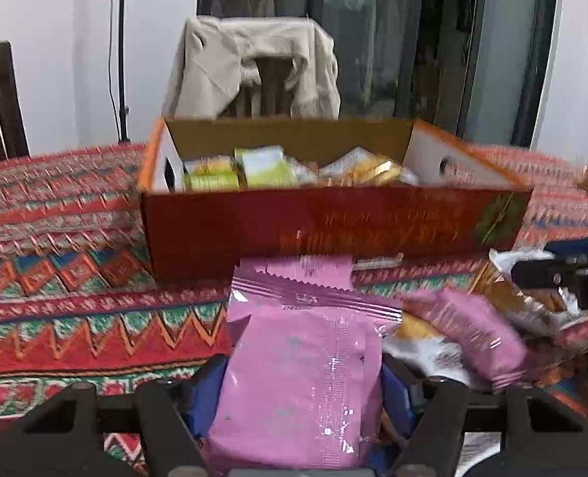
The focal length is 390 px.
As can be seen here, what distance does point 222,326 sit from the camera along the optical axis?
0.749 feet

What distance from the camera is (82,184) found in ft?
1.349

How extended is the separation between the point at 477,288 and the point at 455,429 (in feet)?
0.736

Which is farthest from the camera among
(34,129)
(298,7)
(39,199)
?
(298,7)

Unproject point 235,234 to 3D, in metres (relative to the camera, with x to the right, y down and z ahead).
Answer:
(-0.038, -0.003, 0.252)

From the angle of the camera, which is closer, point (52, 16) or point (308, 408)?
point (308, 408)

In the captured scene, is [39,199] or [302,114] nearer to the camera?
[39,199]

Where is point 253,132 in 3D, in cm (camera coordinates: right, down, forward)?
(-4.7, -12.5, 44.6)

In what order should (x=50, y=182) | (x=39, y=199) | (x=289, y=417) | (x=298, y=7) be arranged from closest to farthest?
(x=289, y=417), (x=39, y=199), (x=50, y=182), (x=298, y=7)

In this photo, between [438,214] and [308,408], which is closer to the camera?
[308,408]

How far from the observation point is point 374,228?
11.00 inches

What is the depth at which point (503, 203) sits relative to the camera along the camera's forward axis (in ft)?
0.995

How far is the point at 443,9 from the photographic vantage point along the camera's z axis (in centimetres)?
291.3

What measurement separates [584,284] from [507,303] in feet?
0.286

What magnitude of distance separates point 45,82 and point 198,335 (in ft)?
4.869

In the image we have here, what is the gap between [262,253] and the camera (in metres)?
0.266

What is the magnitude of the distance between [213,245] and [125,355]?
9.2cm

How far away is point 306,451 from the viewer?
10.3cm

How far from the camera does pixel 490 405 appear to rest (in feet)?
0.265

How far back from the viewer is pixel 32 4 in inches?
37.66

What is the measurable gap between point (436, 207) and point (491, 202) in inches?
2.33

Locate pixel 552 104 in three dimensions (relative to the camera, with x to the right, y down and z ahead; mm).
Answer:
(1842, -1010, 2240)

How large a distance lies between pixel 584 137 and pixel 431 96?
157.3cm
